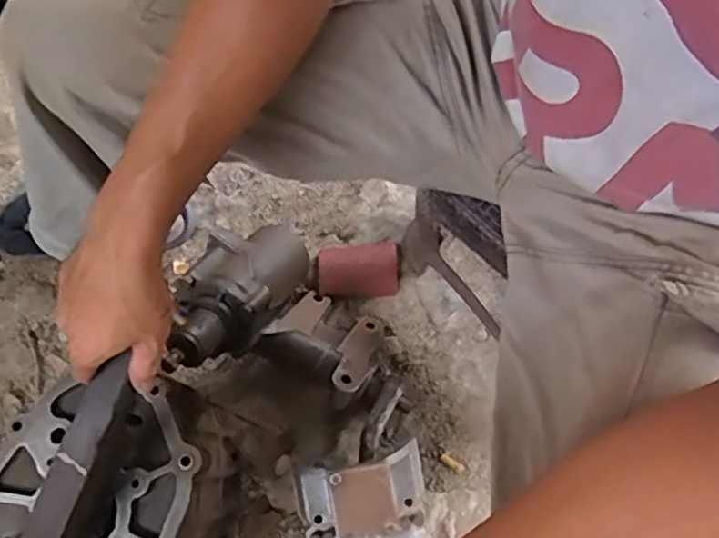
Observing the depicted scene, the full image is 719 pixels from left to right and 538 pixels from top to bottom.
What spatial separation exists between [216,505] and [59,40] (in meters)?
0.465

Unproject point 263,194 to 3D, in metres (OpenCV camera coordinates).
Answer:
(-0.128, -0.099, 0.885)

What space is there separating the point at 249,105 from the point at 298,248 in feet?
1.315

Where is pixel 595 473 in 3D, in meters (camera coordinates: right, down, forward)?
(0.107, 0.093, 0.298)

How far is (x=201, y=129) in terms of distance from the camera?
0.399m

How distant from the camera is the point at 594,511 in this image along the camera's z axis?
28.6cm

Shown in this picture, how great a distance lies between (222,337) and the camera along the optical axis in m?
0.691

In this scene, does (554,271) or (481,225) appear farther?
(481,225)

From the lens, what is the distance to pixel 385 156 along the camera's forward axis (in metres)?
0.528

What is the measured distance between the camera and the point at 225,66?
392 mm

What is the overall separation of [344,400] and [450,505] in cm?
17.2

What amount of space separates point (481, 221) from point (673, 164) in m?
0.237

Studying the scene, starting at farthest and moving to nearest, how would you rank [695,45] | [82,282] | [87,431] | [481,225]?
[481,225]
[87,431]
[82,282]
[695,45]

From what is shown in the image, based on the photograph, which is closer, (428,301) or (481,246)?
(481,246)

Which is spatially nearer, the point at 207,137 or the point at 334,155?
the point at 207,137

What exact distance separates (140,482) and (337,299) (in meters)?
0.355

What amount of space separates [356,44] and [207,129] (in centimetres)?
12.9

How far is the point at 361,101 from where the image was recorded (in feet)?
1.618

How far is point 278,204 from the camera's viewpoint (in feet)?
2.897

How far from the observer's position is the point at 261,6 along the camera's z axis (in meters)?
0.384

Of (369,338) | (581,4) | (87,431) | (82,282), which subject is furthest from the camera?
(369,338)

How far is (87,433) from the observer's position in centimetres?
48.2

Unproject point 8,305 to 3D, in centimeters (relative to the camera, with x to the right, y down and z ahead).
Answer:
(-44.1, 4.6, 83.3)
